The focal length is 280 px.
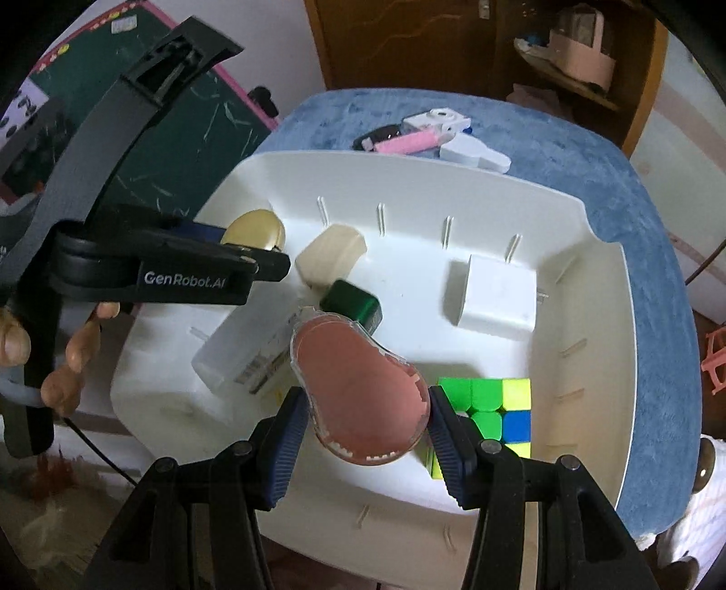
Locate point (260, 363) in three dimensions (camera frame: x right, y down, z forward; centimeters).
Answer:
(-6.8, 2.7, 17.0)

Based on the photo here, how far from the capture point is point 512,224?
7.35 inches

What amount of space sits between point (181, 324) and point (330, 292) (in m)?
0.13

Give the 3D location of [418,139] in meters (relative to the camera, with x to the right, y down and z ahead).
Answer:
(0.062, -0.219, 0.283)

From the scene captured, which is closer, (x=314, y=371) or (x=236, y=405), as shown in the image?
(x=314, y=371)

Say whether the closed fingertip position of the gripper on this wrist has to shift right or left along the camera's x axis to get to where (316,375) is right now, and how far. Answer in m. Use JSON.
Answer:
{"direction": "left", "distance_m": 0.021}

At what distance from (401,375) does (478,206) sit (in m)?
0.15

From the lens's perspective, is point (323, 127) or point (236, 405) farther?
point (323, 127)

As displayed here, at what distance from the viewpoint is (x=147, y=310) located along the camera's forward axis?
0.15 meters

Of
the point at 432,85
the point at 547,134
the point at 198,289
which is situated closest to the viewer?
the point at 198,289

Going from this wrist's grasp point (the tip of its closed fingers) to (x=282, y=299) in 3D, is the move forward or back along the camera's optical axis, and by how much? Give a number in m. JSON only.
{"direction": "forward", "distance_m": 0.044}

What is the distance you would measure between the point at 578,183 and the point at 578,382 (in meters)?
0.28

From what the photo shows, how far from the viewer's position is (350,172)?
0.20 m

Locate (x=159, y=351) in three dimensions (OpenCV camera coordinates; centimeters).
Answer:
(-15.9, 2.4, 17.0)

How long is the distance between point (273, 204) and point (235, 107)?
1.452 ft

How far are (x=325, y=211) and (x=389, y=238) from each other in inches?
2.59

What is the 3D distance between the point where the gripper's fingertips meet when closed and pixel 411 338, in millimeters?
87

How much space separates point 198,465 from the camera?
6.7cm

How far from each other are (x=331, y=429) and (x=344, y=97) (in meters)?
0.56

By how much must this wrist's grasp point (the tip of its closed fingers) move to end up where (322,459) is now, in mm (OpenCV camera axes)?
(-32, 61, 50)

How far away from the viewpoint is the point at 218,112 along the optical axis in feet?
1.32

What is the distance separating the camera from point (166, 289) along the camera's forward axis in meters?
0.07

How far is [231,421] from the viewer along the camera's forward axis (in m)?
0.20

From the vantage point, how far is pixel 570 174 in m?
0.27

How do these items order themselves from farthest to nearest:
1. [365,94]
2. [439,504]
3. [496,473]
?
1. [365,94]
2. [439,504]
3. [496,473]

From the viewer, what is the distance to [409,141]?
11.16 inches

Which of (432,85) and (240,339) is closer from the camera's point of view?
(240,339)
